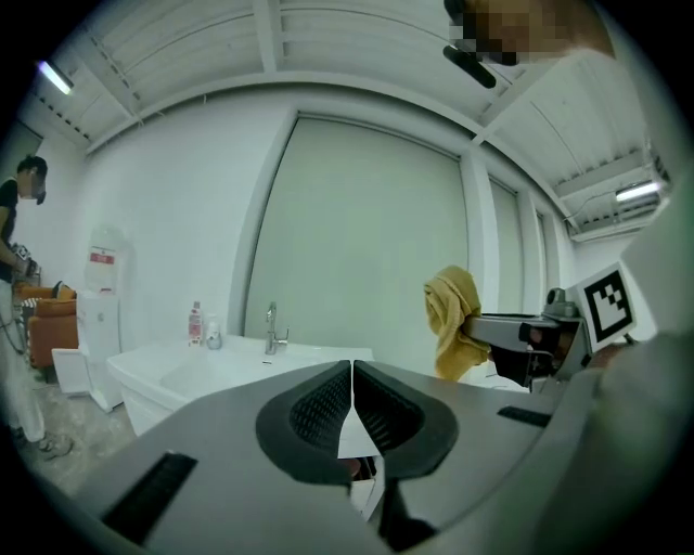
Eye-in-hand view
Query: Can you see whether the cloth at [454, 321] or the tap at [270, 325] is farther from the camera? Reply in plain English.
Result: The tap, by depth.
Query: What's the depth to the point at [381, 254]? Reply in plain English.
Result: The point at [381, 254] sits about 101.7 cm away.
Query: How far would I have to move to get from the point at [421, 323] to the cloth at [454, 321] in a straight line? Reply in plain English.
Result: Approximately 97.7 cm.
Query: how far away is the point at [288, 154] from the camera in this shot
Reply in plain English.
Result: Looks like 95.3 cm.
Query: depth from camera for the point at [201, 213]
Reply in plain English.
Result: 71.1 cm, roughly.
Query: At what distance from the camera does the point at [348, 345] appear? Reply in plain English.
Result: Looks like 95.1 cm.
